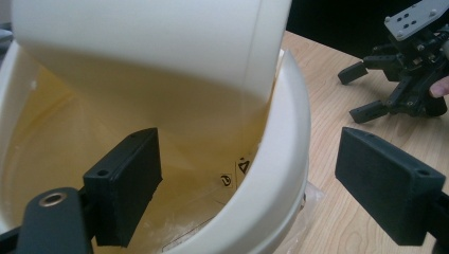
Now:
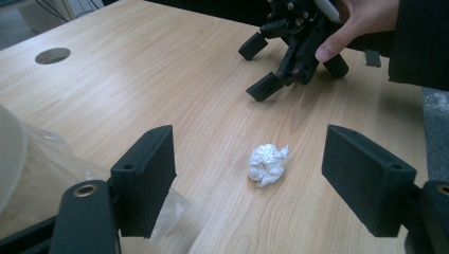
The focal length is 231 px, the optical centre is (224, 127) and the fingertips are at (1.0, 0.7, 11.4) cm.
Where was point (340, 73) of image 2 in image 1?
[437, 112]
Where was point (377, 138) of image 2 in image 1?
out of view
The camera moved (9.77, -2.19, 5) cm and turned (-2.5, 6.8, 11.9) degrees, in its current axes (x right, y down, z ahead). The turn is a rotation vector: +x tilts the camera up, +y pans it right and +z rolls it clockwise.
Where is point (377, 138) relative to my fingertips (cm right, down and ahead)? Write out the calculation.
In image 1: out of view, so can't triangulate
Depth ≈ 25.2 cm
Right of the camera ≈ 16.9 cm
Down from the camera ≈ 1.2 cm
Offset = (right, down, depth) - fingertips = (16.9, 1.2, 25.2) - (1.0, 0.7, 11.4) = (15.9, 0.5, 13.8) cm
If I closed now, would that point be between the fingertips? no
